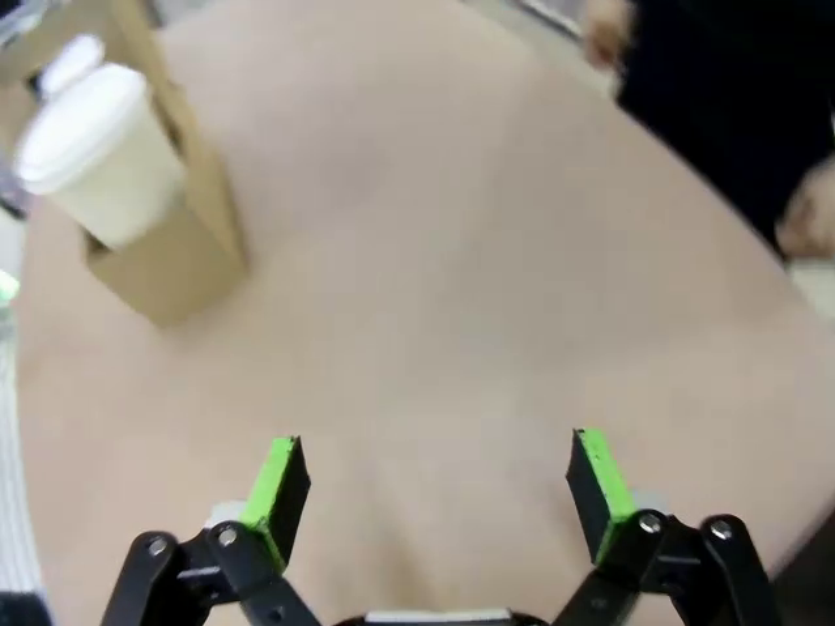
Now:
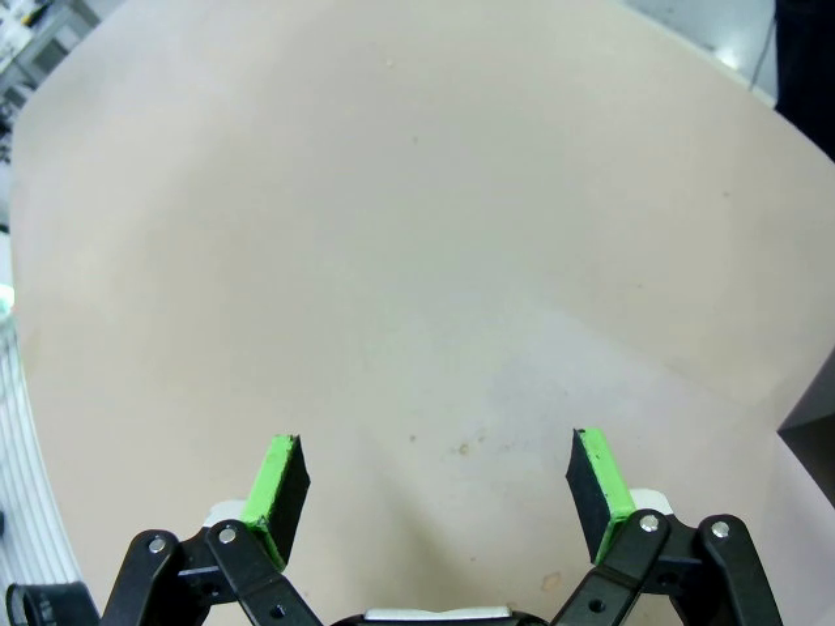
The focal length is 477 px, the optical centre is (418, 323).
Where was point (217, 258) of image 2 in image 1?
[238, 346]
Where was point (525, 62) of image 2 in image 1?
[585, 208]
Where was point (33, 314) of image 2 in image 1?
[35, 332]
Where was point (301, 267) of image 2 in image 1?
[324, 383]
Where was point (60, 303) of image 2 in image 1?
[65, 333]
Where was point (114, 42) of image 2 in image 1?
[167, 54]
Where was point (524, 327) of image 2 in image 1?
[534, 497]
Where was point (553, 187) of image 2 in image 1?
[588, 358]
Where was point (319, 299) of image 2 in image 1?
[338, 423]
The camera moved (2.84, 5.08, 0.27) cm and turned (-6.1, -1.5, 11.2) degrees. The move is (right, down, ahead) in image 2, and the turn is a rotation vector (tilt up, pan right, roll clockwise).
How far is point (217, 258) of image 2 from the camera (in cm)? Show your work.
In image 1: (238, 346)
Lens distortion: too large to triangulate
Depth by eye ≈ 31.1 cm
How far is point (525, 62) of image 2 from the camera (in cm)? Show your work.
In image 1: (585, 208)
Lens distortion: too large to triangulate
Depth by eye ≈ 29.9 cm
